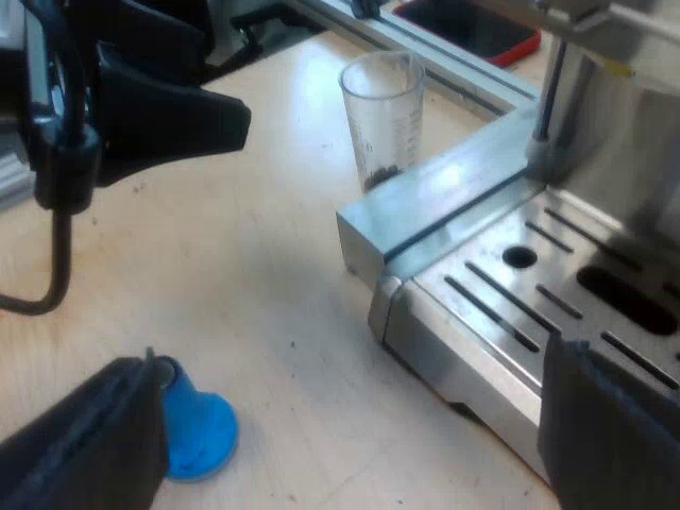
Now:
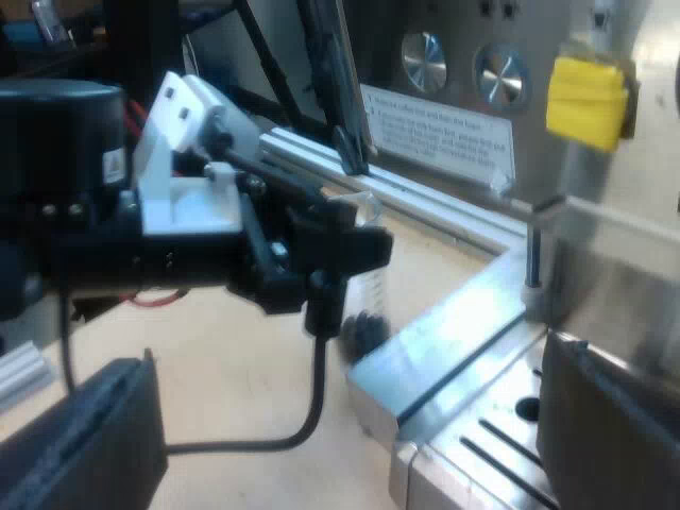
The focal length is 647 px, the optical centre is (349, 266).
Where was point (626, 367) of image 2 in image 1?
[619, 226]
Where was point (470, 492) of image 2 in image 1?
[448, 324]
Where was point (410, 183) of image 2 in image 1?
[422, 32]
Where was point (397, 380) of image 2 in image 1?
[389, 220]
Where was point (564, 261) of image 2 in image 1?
[577, 113]
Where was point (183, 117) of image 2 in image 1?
out of view
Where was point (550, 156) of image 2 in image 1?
out of view
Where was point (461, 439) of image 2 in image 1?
[446, 278]
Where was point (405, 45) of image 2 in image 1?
out of view
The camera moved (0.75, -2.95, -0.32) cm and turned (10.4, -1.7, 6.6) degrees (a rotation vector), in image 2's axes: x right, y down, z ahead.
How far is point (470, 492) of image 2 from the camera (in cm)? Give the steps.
Match in image 1: (448, 324)
Lens distortion: small
Without the rotation = (448, 324) rotated by (-10.4, 1.7, -6.6) degrees = (484, 433)
Disparity in y = 433 - 492 = -59 px
Pixels from centre = 433 - 266 = 167 px
Depth = (focal length * move down - pixels from centre * move ahead) / disparity = (647 * (-2.95) - 167 * (-0.32)) / (-59) = (-1908.65 - (-53.44)) / (-59) = -1855.21 / (-59) = 31.4 cm
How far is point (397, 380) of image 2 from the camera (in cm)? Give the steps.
Match in image 1: (389, 220)
Lens distortion: small
Without the rotation = (389, 220) rotated by (-10.4, 1.7, -6.6) degrees = (410, 332)
Disparity in y = 332 - 380 = -48 px
Pixels from centre = 332 - 266 = 66 px
Depth = (focal length * move down - pixels from centre * move ahead) / disparity = (647 * (-2.95) - 66 * (-0.32)) / (-48) = (-1908.65 - (-21.12)) / (-48) = -1887.53 / (-48) = 39.3 cm
